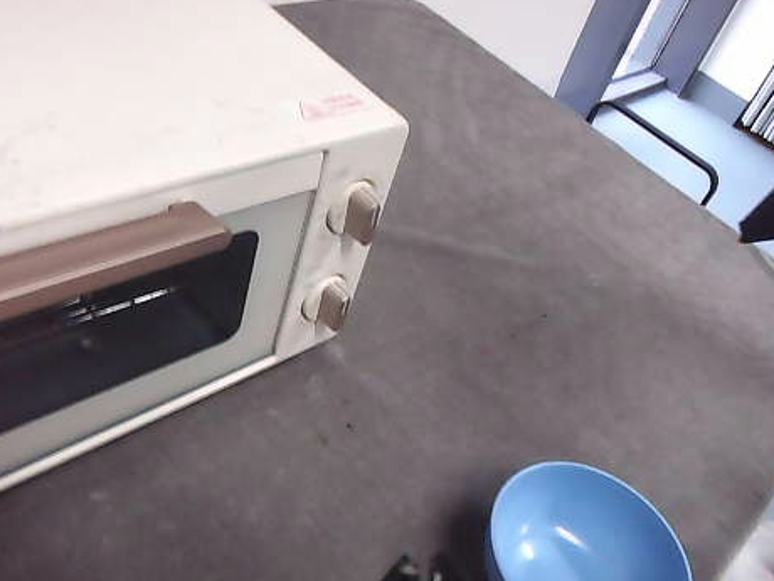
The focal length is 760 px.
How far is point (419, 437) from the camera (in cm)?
56.6
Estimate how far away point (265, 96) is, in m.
0.404
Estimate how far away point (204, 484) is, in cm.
48.0
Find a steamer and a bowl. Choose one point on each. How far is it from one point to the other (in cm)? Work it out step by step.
Steamer: pixel (93, 142), depth ≈ 33.5 cm
Bowl: pixel (591, 565), depth ≈ 52.3 cm
Gap in the image plane ≈ 34.4 cm
Depth gap = 52.3 - 33.5 = 18.8 cm
Total distance = √(gap in the image plane² + depth gap²) = √(34.4² + 18.8²) = 39.2 cm
